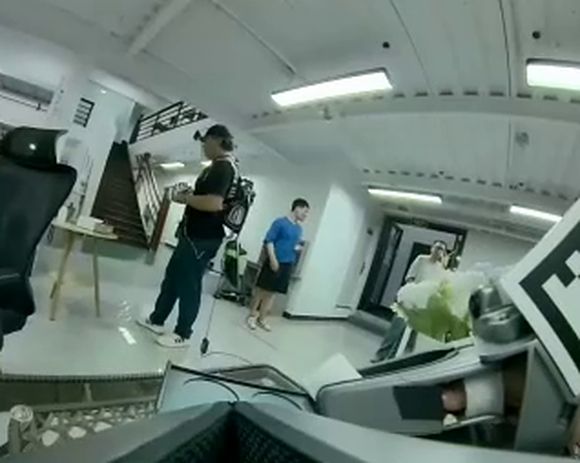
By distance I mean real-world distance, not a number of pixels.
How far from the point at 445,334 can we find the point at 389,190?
436.2 cm

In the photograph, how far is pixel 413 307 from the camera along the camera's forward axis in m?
0.37

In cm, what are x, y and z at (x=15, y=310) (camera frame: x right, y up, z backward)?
(-94.2, -24.9, -63.8)

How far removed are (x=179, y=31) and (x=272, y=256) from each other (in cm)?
266.8

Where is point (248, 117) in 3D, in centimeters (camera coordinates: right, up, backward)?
(-58.1, 175.6, -410.8)

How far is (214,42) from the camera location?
2622 mm

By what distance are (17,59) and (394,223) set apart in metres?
7.41

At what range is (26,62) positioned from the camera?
2896 millimetres

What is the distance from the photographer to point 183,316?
1.98 meters

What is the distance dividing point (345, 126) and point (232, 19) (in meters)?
2.02

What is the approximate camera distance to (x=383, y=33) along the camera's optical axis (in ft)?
6.79

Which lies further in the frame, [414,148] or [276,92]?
[414,148]

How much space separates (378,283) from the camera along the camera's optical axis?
5592 mm

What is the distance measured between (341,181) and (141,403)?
4647 mm

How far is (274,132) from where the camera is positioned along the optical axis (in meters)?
4.44

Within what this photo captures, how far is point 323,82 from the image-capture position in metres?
2.31

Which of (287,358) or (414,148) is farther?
(414,148)

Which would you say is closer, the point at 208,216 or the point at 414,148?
the point at 208,216

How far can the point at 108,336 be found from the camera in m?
1.61

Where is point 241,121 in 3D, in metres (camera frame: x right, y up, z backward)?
(-0.684, 1.681, -4.049)

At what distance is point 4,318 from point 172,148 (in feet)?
18.28

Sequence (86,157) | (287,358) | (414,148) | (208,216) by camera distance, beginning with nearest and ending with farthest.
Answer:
1. (208,216)
2. (287,358)
3. (414,148)
4. (86,157)

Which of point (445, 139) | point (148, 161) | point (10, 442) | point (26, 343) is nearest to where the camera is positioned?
point (10, 442)
